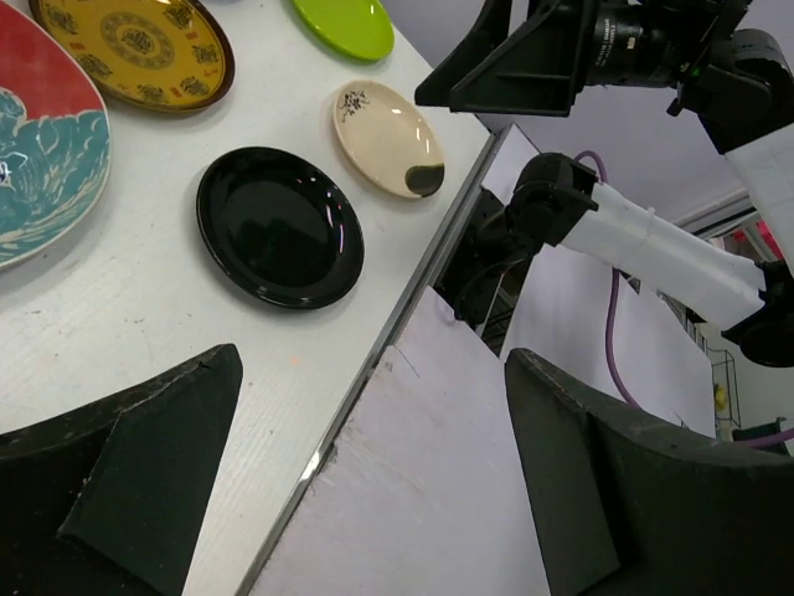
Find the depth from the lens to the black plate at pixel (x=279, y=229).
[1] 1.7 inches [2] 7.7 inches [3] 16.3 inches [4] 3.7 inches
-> [3] 16.3 inches
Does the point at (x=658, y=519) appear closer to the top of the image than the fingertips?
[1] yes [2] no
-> [2] no
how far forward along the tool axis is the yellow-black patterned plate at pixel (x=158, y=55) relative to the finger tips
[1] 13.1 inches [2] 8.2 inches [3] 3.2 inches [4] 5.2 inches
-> [1] 13.1 inches
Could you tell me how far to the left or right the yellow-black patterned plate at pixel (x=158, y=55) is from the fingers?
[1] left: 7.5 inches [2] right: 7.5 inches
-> [1] left: 7.5 inches
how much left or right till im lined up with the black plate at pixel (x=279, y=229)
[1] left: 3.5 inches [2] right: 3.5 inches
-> [1] left: 3.5 inches
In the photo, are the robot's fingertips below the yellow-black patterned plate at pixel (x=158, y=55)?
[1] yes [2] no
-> [1] yes
